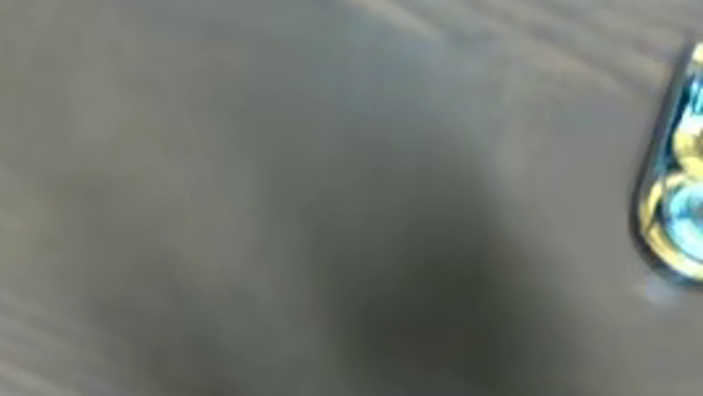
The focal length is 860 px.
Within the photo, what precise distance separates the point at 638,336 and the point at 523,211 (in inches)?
2.19

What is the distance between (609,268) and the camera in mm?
285

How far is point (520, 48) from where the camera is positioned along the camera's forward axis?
1.070 ft

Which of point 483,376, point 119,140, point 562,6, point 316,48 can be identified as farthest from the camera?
point 562,6

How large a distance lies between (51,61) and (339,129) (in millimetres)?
105

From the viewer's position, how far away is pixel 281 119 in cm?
30.0

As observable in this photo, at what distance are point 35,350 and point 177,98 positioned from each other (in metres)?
0.100

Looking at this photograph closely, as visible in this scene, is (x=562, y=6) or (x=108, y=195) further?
(x=562, y=6)

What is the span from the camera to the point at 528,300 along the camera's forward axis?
27.7cm

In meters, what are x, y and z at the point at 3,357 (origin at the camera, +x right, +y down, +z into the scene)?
(-0.105, 0.048, 0.250)

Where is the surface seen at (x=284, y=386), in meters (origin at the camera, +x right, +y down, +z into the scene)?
(-0.020, 0.057, 0.255)

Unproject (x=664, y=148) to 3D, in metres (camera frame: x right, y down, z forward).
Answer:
(0.108, -0.017, 0.299)

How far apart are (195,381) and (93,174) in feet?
0.262

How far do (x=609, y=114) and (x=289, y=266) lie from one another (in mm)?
132

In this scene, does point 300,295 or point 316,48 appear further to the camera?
point 316,48

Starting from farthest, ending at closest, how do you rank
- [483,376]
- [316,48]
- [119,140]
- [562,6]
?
[562,6] → [316,48] → [119,140] → [483,376]

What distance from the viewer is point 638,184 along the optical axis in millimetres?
300

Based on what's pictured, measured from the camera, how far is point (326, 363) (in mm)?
259

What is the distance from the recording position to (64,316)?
0.258 metres

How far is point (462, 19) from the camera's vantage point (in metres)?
0.330

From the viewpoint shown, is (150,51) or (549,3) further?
(549,3)

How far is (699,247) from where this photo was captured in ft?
0.923

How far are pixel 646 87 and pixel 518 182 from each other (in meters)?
0.068
